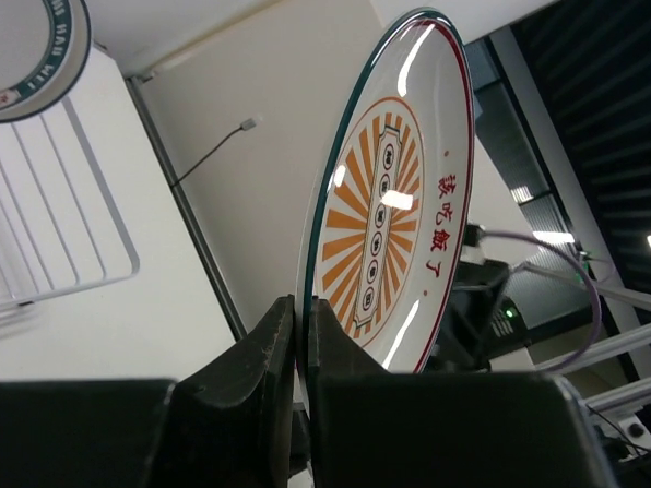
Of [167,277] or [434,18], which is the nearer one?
[434,18]

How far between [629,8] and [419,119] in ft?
9.220

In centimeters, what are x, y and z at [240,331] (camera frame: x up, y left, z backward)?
(-21.8, 21.1, -106.1)

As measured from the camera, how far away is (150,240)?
0.698m

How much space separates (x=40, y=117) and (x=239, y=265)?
1.929 ft

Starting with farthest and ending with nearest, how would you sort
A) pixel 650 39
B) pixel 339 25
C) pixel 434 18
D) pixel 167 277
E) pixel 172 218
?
1. pixel 650 39
2. pixel 339 25
3. pixel 172 218
4. pixel 167 277
5. pixel 434 18

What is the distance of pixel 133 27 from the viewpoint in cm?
92.2

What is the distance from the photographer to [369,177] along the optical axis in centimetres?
18.0

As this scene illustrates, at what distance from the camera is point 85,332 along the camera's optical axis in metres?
0.479

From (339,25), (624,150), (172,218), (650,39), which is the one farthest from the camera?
(624,150)

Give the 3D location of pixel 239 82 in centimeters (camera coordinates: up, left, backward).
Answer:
(40.3, 21.4, -106.9)

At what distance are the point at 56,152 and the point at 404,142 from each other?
0.506 meters

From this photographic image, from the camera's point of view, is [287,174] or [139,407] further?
[287,174]

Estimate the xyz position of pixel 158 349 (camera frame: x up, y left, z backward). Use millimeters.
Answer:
(-149, 234, -595)

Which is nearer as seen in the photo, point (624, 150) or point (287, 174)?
point (287, 174)

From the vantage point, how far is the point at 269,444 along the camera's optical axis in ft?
0.226

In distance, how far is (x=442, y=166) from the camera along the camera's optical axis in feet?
0.808

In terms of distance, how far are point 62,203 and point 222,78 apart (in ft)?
2.156

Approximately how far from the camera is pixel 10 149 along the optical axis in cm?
48.8

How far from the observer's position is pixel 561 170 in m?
2.939

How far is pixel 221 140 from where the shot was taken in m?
1.079

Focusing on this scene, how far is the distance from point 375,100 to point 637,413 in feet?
3.271

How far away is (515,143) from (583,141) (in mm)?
441
